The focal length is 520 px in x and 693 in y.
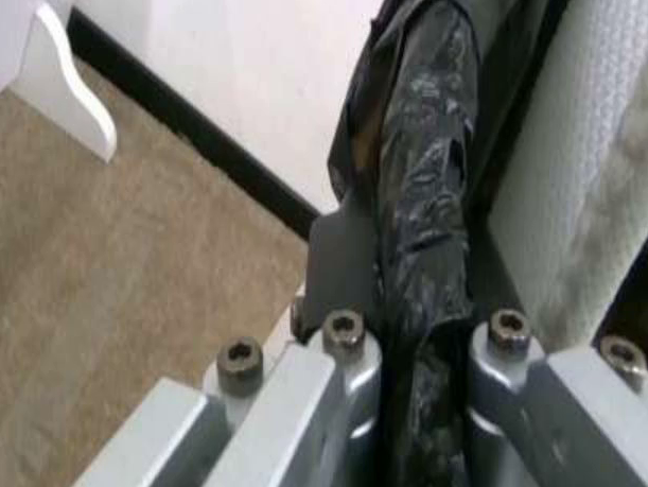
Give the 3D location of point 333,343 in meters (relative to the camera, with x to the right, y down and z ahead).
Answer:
(0.002, 0.014, 0.101)

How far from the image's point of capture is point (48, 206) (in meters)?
0.632

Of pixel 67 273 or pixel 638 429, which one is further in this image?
pixel 67 273

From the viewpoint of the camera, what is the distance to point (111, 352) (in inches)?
23.63

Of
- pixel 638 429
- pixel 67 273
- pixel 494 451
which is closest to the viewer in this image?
pixel 638 429

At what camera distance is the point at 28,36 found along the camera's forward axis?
0.634 metres

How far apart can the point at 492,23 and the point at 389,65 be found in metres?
0.029

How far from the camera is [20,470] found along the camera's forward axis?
19.66 inches

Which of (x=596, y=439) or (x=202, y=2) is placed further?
(x=202, y=2)

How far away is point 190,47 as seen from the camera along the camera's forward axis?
73.9cm

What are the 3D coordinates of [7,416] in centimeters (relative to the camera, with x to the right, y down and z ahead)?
(-30.2, 12.4, 51.3)

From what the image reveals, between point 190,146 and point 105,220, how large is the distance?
0.184 m

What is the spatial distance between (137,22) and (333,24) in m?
0.285

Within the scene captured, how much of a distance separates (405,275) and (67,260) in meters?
0.600

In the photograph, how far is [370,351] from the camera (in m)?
0.104

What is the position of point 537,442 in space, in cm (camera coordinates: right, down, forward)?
(3.6, 2.5, 8.8)

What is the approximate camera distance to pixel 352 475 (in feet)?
0.328

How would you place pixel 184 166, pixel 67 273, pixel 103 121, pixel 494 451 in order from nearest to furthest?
pixel 494 451 < pixel 67 273 < pixel 103 121 < pixel 184 166

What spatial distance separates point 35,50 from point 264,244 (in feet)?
1.200

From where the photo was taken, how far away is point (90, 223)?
0.657 meters

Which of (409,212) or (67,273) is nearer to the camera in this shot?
(409,212)

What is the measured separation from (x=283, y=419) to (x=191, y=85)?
2.456ft

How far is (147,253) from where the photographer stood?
68.7 centimetres
